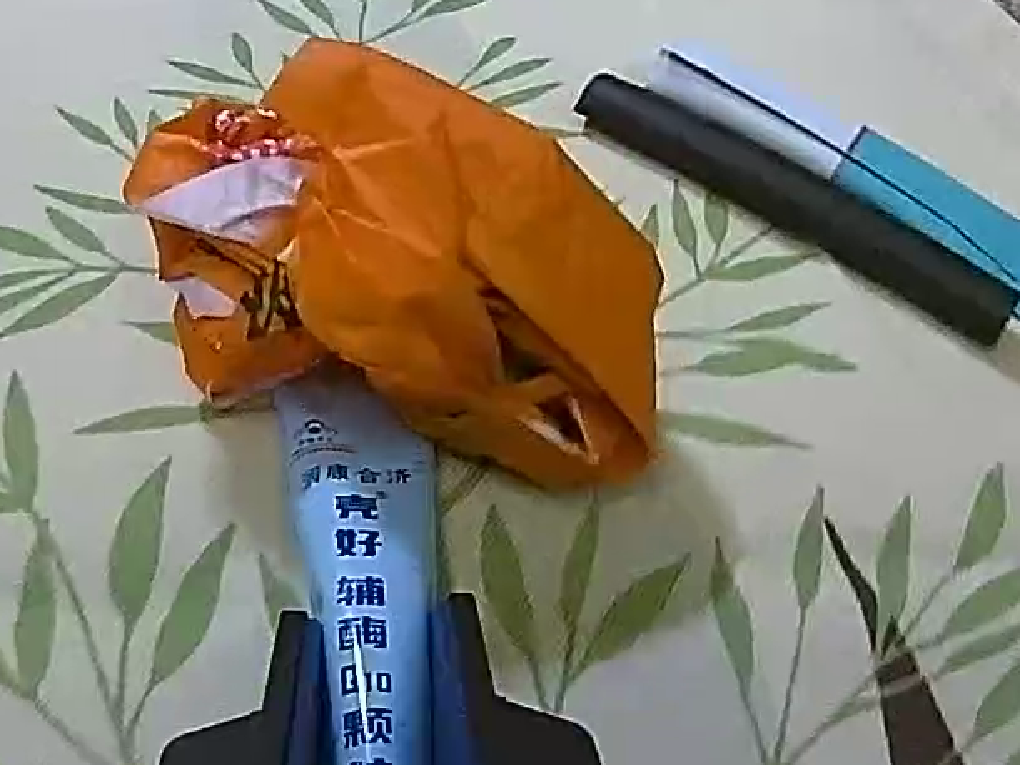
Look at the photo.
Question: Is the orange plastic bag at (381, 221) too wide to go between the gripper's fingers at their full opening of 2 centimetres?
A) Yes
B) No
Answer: A

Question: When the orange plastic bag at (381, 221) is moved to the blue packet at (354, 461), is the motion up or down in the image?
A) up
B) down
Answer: B

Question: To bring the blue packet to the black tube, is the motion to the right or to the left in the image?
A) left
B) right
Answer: B

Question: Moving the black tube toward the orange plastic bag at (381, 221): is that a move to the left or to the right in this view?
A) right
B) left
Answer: B

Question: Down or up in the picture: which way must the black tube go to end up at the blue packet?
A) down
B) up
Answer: A

